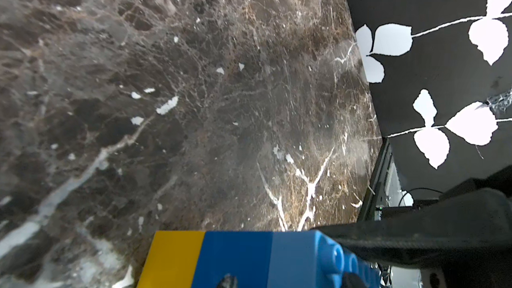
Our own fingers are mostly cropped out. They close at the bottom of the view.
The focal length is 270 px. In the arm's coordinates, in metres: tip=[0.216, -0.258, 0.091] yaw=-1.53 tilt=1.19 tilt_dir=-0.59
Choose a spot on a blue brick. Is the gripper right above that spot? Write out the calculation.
Blue brick: at (235, 256)
Spot straight below the gripper: (284, 285)
Error right in the picture ≈ -0.003 m
Error up in the picture ≈ 0.008 m
Picture right, in the arm's axes = (cos(yaw), sin(yaw)) = (cos(-1.53), sin(-1.53)) = (0.041, -0.999)
Picture up, in the arm's axes = (-sin(yaw), cos(yaw)) = (0.999, 0.041)
Move = error right * picture right + error up * picture up = -0.003 * (0.041, -0.999) + 0.008 * (0.999, 0.041) = (0.008, 0.003) m
New position = tip + move = (0.216, -0.258) + (0.008, 0.003) = (0.224, -0.255) m
Distance to move = sqrt(0.008^2 + 0.003^2) = 0.009 m
Lined up (within 0.02 m)? 0.009 < 0.02, so yes
